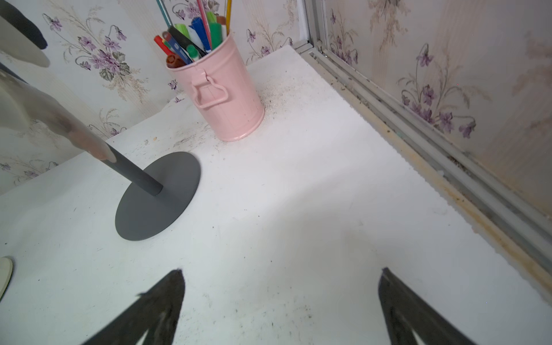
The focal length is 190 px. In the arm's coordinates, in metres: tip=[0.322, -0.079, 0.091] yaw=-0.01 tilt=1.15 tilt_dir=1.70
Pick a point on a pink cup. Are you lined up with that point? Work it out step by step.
Pink cup: at (215, 82)
Where the gripper would land if it went straight down: (309, 303)
Offset right in the picture ≈ -0.081 m
Offset up in the picture ≈ 0.207 m
Picture right, in the arm's axes = (cos(yaw), sin(yaw)) = (cos(-0.01), sin(-0.01)) = (1.000, -0.010)
Picture up, in the arm's axes = (-sin(yaw), cos(yaw)) = (0.010, 1.000)
Move = offset right × picture right + offset up × picture up = -0.081 × (1.000, -0.010) + 0.207 × (0.010, 1.000) = (-0.079, 0.208) m
Target = tip + move = (0.322, -0.079) + (-0.079, 0.208) = (0.243, 0.129) m
Length of the move = √((-0.079)² + 0.208²) = 0.222 m
Lined up (within 0.02 m)? 0.222 ≥ 0.02, so no
